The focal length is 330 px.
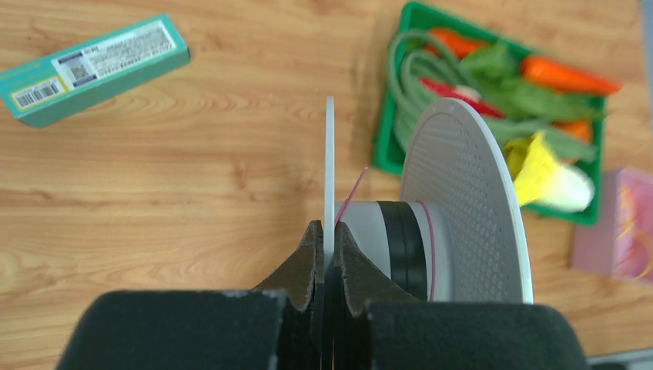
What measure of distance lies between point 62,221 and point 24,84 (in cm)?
14.8

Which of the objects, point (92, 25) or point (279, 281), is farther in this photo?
point (92, 25)

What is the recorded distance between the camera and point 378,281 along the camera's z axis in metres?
0.083

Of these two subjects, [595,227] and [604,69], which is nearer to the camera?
[595,227]

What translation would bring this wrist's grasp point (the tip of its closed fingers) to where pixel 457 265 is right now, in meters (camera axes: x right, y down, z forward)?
(0.059, 0.018, 0.002)

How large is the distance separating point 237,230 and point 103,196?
6.17 inches

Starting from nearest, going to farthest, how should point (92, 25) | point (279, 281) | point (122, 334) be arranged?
1. point (122, 334)
2. point (279, 281)
3. point (92, 25)

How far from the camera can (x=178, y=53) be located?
0.387 m

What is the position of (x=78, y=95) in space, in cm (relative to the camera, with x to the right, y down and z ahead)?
(-27.3, -10.0, 35.3)

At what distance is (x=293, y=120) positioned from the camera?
453 mm

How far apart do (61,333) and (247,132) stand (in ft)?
0.997

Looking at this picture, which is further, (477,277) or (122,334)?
(477,277)

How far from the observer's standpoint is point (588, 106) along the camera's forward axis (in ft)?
1.706

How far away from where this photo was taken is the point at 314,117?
18.14 inches

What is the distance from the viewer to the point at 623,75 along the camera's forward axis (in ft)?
2.105

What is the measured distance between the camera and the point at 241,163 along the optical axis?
0.428m

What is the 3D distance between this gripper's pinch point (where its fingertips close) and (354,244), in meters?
0.036

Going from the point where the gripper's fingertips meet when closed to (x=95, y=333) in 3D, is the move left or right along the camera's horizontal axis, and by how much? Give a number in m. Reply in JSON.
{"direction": "left", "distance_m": 0.021}

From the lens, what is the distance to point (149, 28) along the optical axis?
1.234 ft

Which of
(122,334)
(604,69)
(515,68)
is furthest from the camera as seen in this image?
(604,69)

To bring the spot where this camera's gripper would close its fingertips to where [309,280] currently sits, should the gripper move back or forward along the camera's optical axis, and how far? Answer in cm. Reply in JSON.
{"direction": "back", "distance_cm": 6.8}

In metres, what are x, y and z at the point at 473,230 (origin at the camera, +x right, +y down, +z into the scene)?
(0.059, 0.017, 0.138)

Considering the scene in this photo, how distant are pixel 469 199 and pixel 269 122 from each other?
345mm

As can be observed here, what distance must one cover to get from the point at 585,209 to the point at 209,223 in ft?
1.816

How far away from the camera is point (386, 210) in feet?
0.571

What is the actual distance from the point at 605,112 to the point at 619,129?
16.2cm

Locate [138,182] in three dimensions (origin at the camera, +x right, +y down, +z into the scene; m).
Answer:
(-0.230, -0.007, 0.393)
